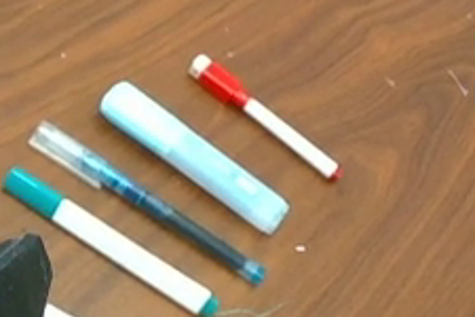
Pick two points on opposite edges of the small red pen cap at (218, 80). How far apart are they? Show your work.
Physical size ≈ 4.1 cm
Endpoints: (194, 59), (244, 104)
Size in the image = √((244 - 194)² + (104 - 59)²) = 67 px
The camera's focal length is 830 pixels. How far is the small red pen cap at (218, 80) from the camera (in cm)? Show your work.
Depth = focal length · physical size / size in the image = 830 · 4.1 / 67 = 50.8 cm
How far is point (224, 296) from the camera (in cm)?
42.5
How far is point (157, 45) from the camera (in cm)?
50.6
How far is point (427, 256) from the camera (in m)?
0.500
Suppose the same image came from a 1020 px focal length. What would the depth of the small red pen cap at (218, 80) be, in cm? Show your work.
Depth = focal length · physical size / size in the image = 1020 · 4.1 / 67 = 62.4 cm
